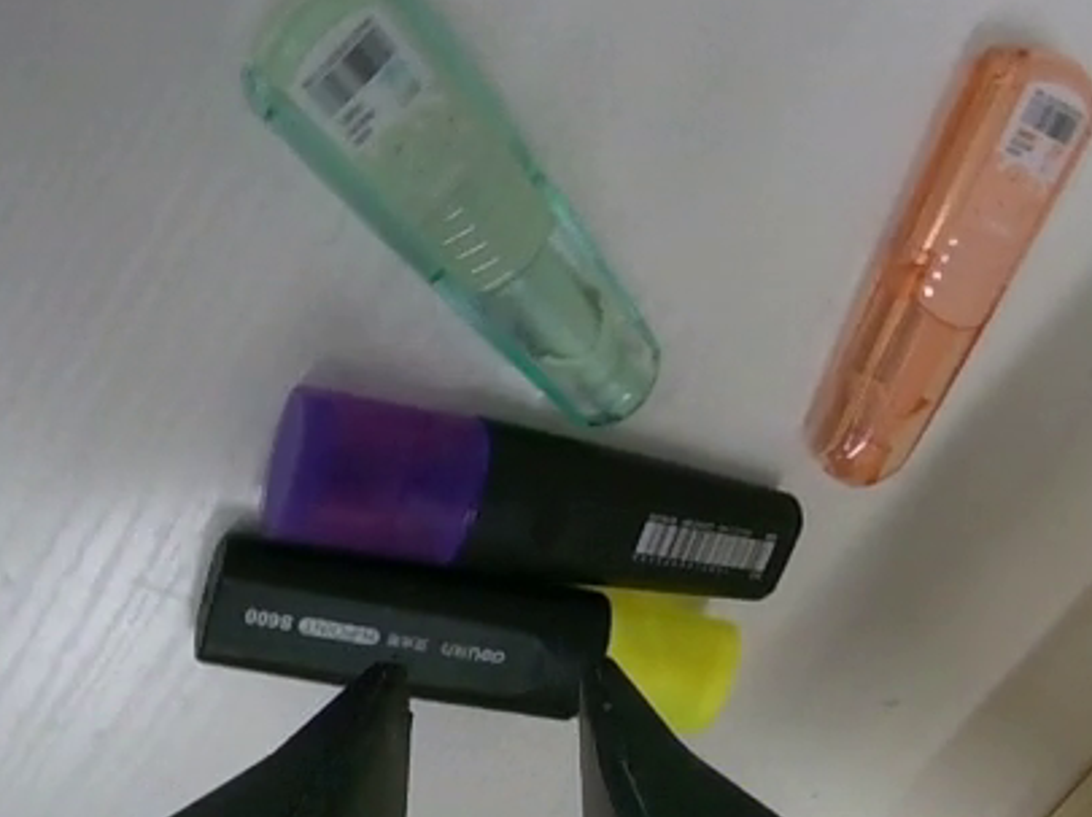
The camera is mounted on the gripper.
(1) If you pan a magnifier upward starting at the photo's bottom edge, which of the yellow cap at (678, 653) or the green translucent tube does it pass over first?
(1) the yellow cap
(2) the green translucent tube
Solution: (1)
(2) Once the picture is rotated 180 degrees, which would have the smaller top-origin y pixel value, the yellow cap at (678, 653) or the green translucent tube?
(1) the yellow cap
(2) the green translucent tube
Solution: (1)
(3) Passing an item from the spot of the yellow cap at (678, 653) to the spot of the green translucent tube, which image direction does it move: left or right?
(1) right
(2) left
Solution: (2)
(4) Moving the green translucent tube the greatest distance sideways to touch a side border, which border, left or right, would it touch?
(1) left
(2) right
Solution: (2)
